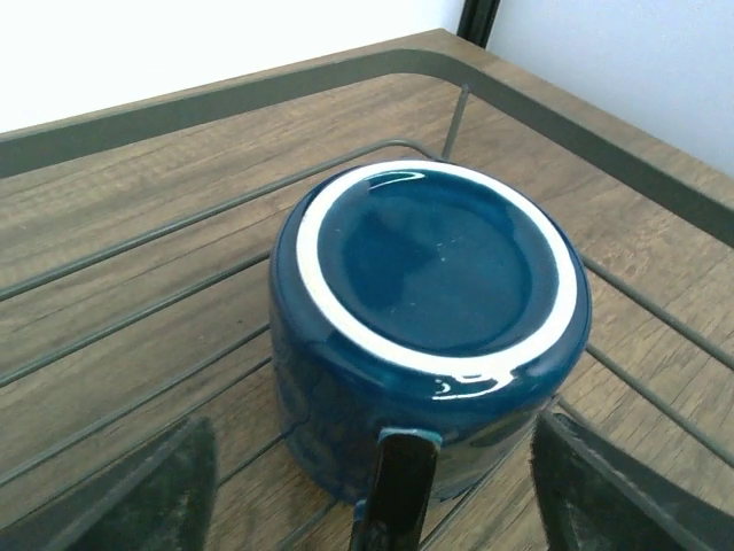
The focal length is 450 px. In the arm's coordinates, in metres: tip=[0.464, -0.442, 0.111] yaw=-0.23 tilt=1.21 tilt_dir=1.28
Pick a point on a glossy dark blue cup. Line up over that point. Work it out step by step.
Glossy dark blue cup: at (431, 303)
Spot straight below the gripper: (374, 443)
Error right in the picture ≈ 0.012 m
Error up in the picture ≈ 0.027 m
Picture right, in the arm's axes = (cos(yaw), sin(yaw)) = (cos(-0.23), sin(-0.23)) = (0.974, -0.228)
Picture up, in the arm's axes = (-sin(yaw), cos(yaw)) = (0.228, 0.974)
Move = error right × picture right + error up × picture up = 0.012 × (0.974, -0.228) + 0.027 × (0.228, 0.974) = (0.018, 0.024) m
Target = tip + move = (0.464, -0.442) + (0.018, 0.024) = (0.482, -0.418) m
Length of the move = √(0.018² + 0.024²) = 0.030 m
Lined up before moving (within 0.02 m)? 0.030 ≥ 0.02, so no
